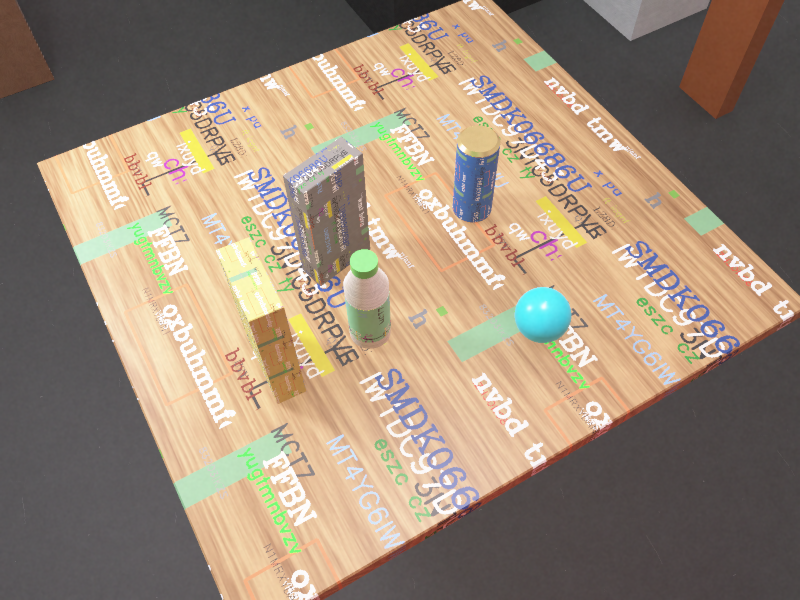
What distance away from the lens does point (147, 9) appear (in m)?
2.415

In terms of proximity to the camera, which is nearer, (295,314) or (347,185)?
(347,185)

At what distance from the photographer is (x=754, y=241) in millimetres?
1882

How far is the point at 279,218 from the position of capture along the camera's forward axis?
1.034 metres

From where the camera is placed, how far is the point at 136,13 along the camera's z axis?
7.889ft

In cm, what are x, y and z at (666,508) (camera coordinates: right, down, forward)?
(53.5, 41.8, 152.3)

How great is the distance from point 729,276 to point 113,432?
4.158ft

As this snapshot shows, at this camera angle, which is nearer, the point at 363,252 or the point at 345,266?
the point at 363,252

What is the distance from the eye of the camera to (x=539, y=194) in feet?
3.446

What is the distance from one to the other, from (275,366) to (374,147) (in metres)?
0.422

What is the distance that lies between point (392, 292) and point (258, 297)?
25.8 centimetres

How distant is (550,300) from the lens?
34.52 inches

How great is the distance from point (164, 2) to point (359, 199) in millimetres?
1876

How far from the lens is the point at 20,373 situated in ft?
5.613

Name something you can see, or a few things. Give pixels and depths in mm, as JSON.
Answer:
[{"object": "ball", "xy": [543, 315], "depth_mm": 872}, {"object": "can", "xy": [475, 173], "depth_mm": 939}]

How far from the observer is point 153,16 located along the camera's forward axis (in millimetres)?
2395

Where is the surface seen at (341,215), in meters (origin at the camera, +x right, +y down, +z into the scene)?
(-0.069, -0.100, 0.901)

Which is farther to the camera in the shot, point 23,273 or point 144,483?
point 23,273
